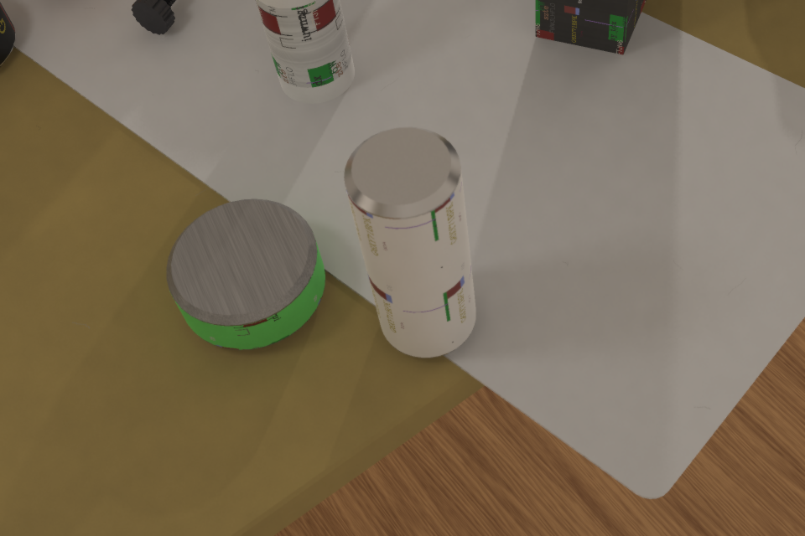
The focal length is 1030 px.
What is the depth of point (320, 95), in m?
0.667
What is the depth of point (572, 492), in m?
1.317
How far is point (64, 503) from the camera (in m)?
0.535
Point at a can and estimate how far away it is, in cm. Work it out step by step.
Position in the image: (414, 239)
Edge pixels: (363, 255), (467, 229)
Span in the image = sqrt((467 - 363)**2 + (255 - 229)**2) = 107 px
Physical span ~ 5.1 cm
Distance from the camera = focal length * physical span / span in the image = 1030 * 5.1 / 107 = 49.1 cm
